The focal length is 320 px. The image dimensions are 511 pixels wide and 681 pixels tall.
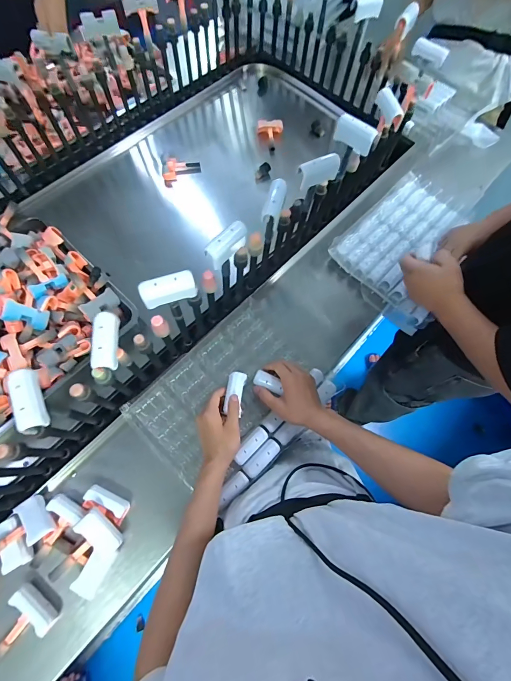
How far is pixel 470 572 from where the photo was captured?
223 millimetres

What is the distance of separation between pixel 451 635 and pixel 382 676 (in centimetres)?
5.1

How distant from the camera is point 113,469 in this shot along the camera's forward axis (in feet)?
2.00

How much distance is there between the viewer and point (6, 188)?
32.26 inches

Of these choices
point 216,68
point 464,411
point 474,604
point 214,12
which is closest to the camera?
point 474,604

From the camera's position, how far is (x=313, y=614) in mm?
294

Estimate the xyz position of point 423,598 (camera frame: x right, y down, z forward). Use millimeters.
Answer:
(115, 178, 222)

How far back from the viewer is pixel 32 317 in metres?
0.61

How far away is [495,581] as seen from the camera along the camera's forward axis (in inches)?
8.25

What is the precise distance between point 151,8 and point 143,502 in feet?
3.69

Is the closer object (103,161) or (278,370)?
(278,370)

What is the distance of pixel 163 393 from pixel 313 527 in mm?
387

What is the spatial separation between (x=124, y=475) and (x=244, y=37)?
1.32 metres

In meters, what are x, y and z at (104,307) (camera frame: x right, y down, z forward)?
(-0.316, -0.069, 0.675)

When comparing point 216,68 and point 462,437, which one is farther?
point 462,437

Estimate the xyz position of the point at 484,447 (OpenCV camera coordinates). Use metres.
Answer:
(0.983, 0.460, 1.381)

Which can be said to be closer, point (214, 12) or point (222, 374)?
point (222, 374)

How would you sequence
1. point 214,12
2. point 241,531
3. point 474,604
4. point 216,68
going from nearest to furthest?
point 474,604, point 241,531, point 214,12, point 216,68

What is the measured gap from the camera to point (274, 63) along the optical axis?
1.08 meters

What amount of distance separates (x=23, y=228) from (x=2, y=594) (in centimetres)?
72.0

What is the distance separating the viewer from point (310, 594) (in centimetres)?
31.8

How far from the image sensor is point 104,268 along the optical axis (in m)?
1.13

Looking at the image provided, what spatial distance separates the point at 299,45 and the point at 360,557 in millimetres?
1320
